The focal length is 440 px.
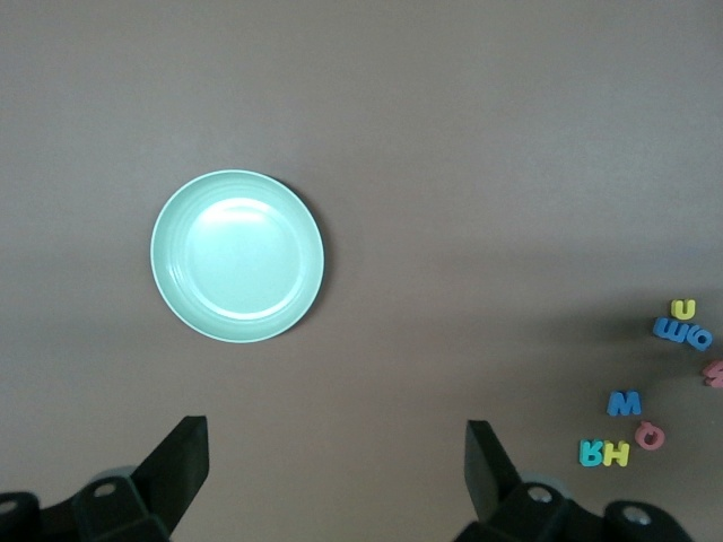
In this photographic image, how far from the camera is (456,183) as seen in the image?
50.9 cm

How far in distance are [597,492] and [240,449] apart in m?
0.469

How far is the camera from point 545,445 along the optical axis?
1.832ft

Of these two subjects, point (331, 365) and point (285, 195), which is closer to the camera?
point (285, 195)

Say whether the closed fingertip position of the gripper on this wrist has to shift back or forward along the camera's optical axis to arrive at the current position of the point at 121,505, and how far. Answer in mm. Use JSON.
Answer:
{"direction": "back", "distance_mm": 66}

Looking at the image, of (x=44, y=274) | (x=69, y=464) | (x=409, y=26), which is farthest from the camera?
(x=69, y=464)

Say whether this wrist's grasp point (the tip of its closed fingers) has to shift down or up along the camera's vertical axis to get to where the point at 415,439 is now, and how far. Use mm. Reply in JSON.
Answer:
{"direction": "down", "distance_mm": 148}

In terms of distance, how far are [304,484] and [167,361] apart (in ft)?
0.778

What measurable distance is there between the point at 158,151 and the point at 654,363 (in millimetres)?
653

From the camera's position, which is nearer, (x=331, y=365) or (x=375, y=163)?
(x=375, y=163)

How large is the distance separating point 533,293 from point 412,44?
32.0cm

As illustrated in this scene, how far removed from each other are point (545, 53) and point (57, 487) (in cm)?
81.2

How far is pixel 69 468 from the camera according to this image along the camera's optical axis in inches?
22.48

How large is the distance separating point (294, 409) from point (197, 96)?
0.392 meters

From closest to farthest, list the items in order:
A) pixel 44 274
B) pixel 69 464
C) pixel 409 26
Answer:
1. pixel 409 26
2. pixel 44 274
3. pixel 69 464

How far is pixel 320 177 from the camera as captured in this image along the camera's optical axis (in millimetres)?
509

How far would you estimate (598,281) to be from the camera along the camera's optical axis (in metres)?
0.526

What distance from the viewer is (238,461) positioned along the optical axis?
56.6 centimetres

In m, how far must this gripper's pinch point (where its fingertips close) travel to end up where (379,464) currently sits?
0.441

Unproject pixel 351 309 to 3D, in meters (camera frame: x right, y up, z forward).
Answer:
(-0.016, -0.042, 0.533)

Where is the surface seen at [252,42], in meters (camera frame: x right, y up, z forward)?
(-0.126, 0.262, 0.487)

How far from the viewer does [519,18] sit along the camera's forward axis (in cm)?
48.1

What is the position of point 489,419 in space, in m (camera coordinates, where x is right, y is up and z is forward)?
(0.158, -0.183, 0.554)

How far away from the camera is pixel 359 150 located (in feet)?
1.654

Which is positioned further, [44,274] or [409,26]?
[44,274]

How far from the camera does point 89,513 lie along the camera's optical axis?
0.096 meters

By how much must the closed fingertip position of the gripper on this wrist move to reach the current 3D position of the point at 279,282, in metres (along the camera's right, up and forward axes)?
(-0.091, 0.054, 0.356)
